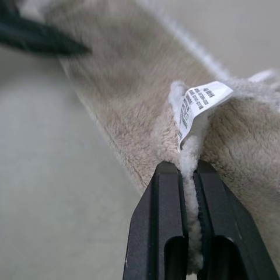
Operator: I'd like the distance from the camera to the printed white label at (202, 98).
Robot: About 8.4 cm
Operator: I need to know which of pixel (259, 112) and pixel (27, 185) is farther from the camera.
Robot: Pixel (27, 185)
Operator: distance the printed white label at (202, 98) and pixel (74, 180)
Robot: About 11.7 cm
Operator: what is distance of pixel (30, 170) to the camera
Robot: About 17.8 cm
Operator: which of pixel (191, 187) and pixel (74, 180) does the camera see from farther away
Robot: Pixel (74, 180)
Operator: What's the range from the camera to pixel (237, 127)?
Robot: About 9.2 cm
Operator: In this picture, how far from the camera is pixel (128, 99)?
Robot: About 14.3 cm
